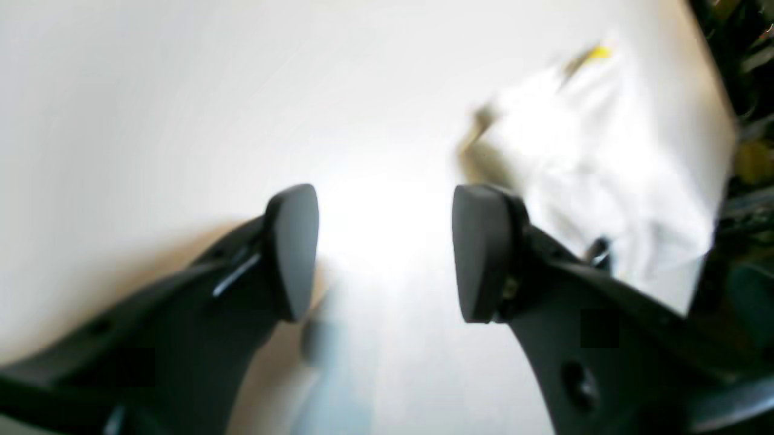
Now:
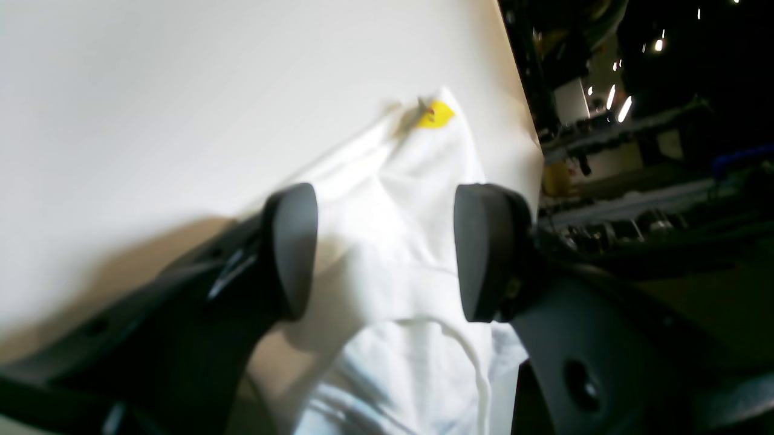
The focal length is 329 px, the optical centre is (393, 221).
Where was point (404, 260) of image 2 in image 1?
[571, 140]
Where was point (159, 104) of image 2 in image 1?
[442, 56]
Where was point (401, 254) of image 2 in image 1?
[569, 137]
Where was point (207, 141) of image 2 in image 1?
[460, 74]
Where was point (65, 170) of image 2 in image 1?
[421, 81]
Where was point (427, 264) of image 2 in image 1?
[589, 145]
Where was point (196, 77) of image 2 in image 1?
[452, 44]
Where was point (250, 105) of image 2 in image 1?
[474, 57]
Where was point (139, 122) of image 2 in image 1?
[437, 64]
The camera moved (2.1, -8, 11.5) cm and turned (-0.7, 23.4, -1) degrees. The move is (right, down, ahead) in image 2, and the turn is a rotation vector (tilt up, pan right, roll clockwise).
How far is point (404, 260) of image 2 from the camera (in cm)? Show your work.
Same point in image 1: (571, 140)
Lens distortion: small
With the camera's turn undone = (571, 140) rotated by (0.7, -23.4, 1) degrees = (423, 147)
Shift in y = 147 - 260 = -113 px
Pixels from centre = 147 - 221 = -74 px
Depth = (focal length * move down - pixels from centre * move ahead) / shift = (329 * (-8) - (-74) * 11.5) / (-113) = (-2632 - (-851)) / (-113) = -1781 / (-113) = 15.8 cm
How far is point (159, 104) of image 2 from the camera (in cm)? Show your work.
Same point in image 1: (442, 56)
Lens distortion: small
With the camera's turn undone = (442, 56) rotated by (0.7, -23.4, 1) degrees = (308, 47)
Shift in x = 308 - 159 = 149 px
Pixels from centre = 308 - 393 = -85 px
Depth = (focal length * move right - pixels from centre * move ahead) / shift = (329 * 2.1 - (-85) * 11.5) / 149 = (690.9 - (-977.5)) / 149 = 1668.4 / 149 = 11.2 cm
